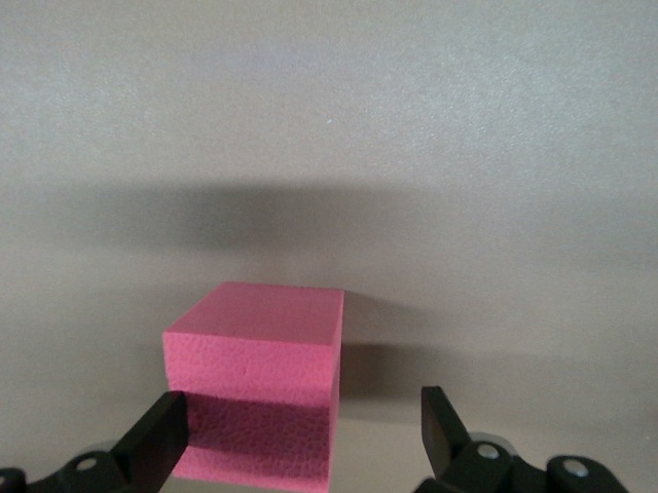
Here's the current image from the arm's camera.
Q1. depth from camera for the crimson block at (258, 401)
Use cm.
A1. 13.7 cm

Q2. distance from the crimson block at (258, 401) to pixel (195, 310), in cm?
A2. 4.3 cm

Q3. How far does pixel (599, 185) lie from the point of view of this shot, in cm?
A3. 16.4 cm

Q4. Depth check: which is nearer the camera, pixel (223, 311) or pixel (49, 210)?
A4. Pixel (223, 311)

